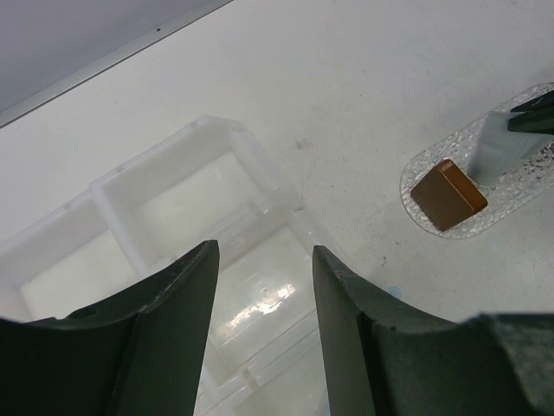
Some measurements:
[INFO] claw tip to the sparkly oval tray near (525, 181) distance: 16 inches
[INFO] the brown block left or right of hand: right
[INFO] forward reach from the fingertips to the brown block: 6 inches
